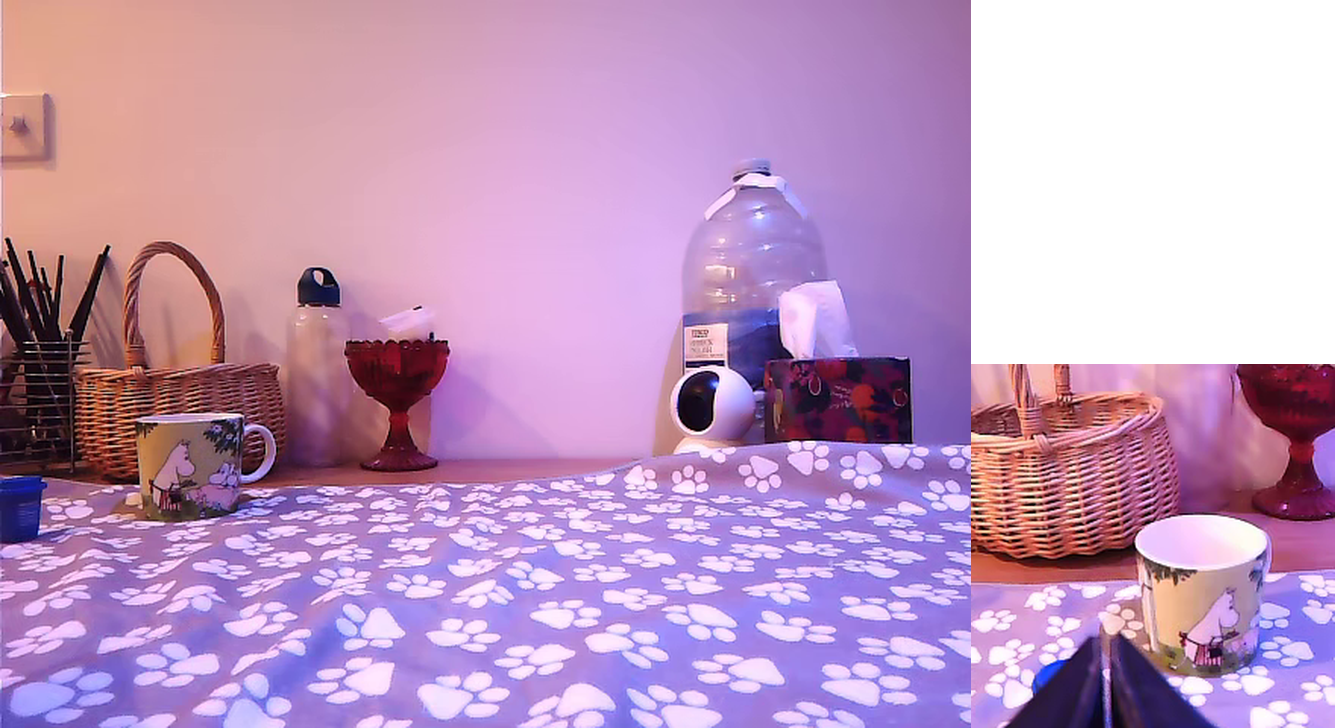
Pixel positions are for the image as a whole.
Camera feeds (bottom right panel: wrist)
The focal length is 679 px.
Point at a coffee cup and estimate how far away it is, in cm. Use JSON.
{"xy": [1202, 594], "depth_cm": 38.3}
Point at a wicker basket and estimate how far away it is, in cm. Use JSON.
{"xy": [1057, 475], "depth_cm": 55.1}
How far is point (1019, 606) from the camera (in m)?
0.509
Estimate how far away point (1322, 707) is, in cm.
38.1
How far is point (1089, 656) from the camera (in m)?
0.118
